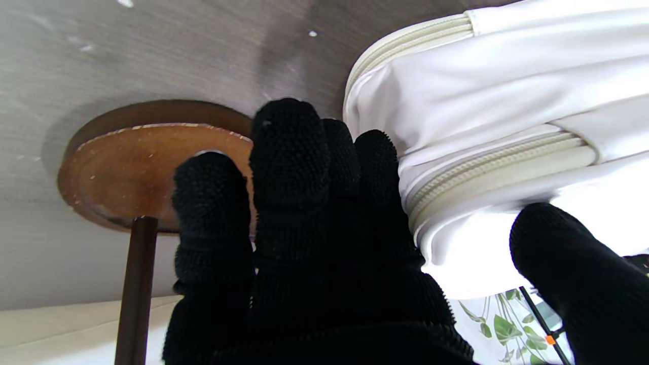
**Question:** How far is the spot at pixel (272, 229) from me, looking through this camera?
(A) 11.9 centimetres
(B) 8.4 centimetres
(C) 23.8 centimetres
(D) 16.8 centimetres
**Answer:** B

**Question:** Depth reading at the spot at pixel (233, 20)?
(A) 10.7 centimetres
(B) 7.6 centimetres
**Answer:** A

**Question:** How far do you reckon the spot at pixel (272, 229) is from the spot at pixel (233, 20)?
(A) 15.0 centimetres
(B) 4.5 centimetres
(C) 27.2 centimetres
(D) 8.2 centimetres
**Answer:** D

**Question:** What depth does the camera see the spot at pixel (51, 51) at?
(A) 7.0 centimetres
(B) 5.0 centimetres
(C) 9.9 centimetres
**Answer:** C

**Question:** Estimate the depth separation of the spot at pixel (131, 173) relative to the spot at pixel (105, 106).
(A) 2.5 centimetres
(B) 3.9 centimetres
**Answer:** A

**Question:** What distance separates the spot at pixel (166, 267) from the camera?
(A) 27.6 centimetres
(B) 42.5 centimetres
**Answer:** A

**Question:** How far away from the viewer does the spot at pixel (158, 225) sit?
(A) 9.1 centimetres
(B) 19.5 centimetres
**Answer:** B

